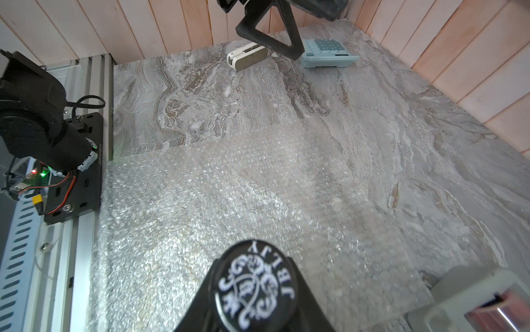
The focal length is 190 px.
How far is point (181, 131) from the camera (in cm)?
36.2
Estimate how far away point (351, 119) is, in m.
0.38
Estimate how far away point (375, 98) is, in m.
0.41
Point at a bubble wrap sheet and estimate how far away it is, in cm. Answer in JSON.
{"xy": [267, 183], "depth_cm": 30.7}
